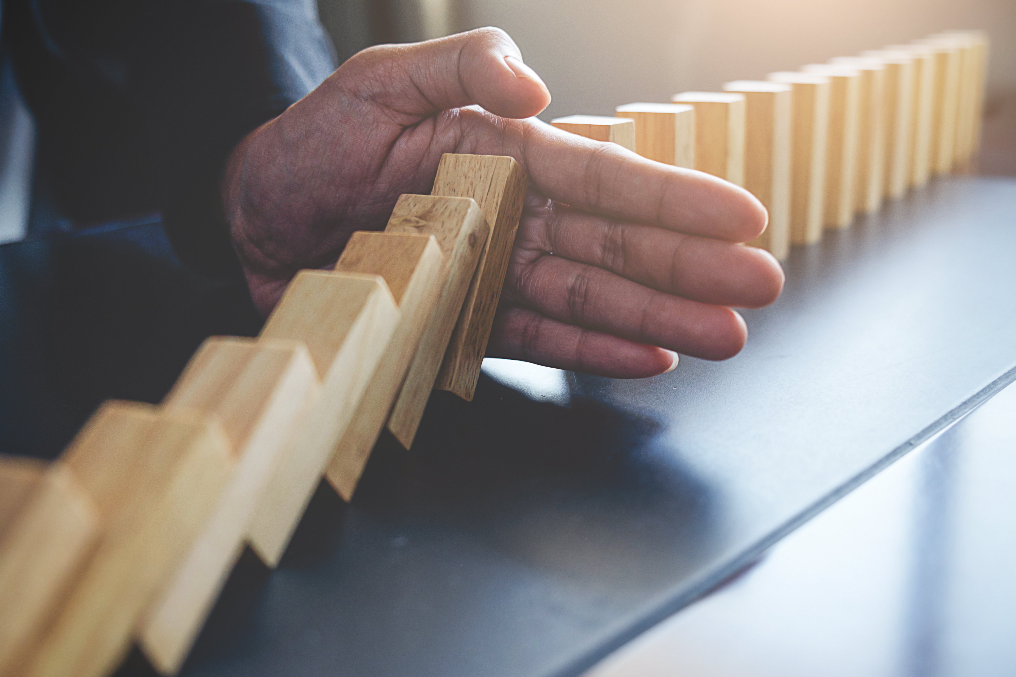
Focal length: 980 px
required jaw opening for the light wooden block located at column 344, row 376:
28 millimetres.
the light wooden block located at column 344, row 376 maximum length:
72 millimetres.
